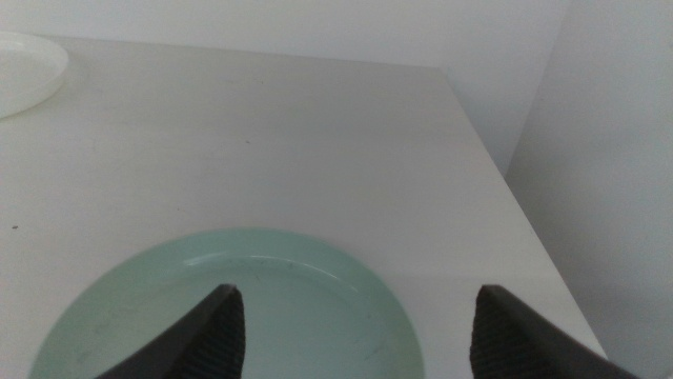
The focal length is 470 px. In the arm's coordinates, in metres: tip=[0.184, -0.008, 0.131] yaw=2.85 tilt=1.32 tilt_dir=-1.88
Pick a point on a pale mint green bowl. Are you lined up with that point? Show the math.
Pale mint green bowl: at (330, 331)
Where the gripper would land, going straight down: below the image
Gap right in the image ≈ 0.002 m
Gap up in the image ≈ 0.092 m
Image right, in the arm's axes = (cos(yaw), sin(yaw)) = (cos(2.85), sin(2.85)) = (-0.958, 0.287)
Image up, in the arm's axes = (-sin(yaw), cos(yaw)) = (-0.287, -0.958)
Move = gap right · image right + gap up · image up = 0.002 · (-0.958, 0.287) + 0.092 · (-0.287, -0.958) = (-0.028, -0.088) m
New position = tip + move = (0.184, -0.008) + (-0.028, -0.088) = (0.156, -0.096) m
Length of the move = √((-0.028)² + (-0.088)²) = 0.092 m
Lined up (within 0.02 m)? 0.092 ≥ 0.02, so no
